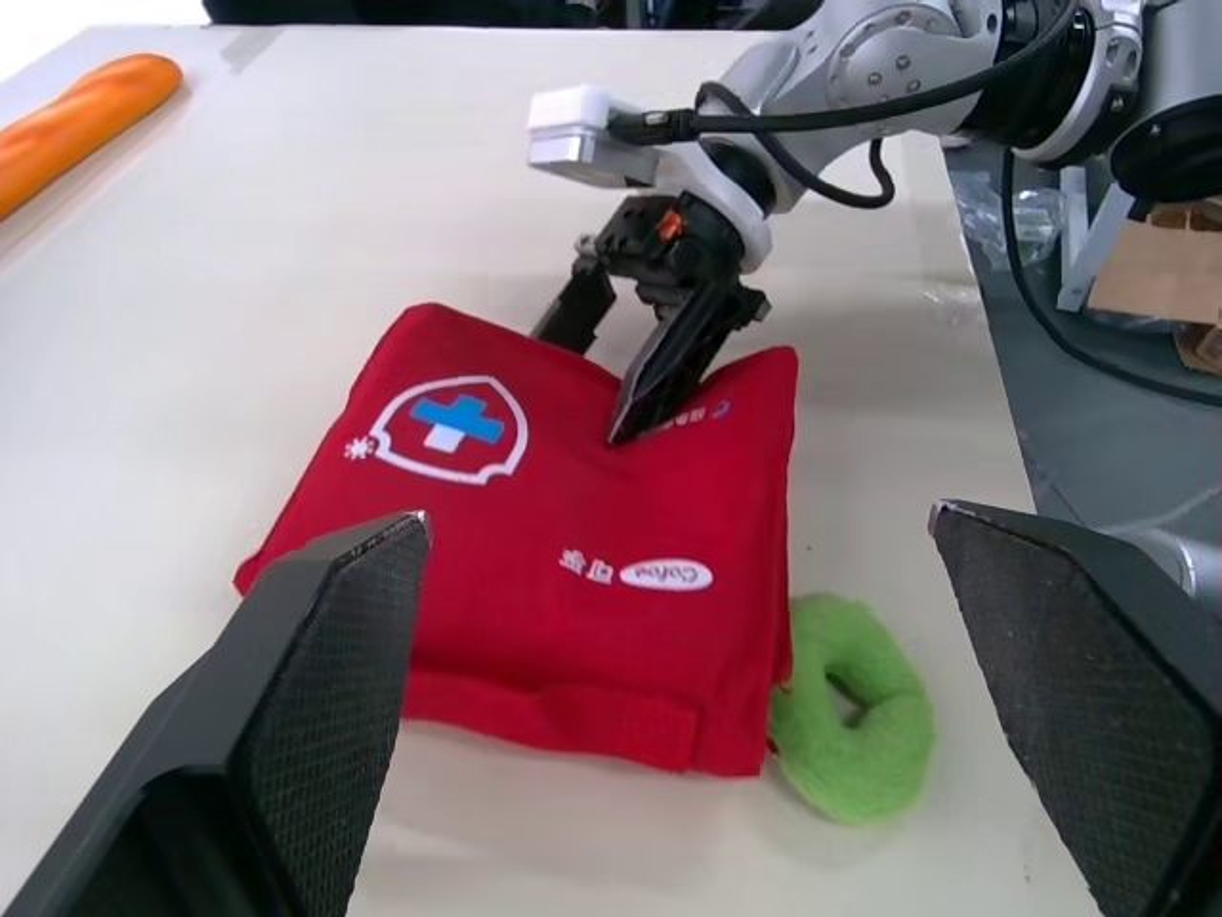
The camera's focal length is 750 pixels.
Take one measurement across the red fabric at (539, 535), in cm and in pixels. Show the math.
Actual span: about 16.4 cm
Edges: (287, 505), (785, 566)
Span in the image = sqrt((785 - 287)^2 + (566 - 505)^2) = 502 px
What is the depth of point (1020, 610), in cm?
8.3
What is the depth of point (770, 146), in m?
0.288
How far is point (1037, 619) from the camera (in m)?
0.079
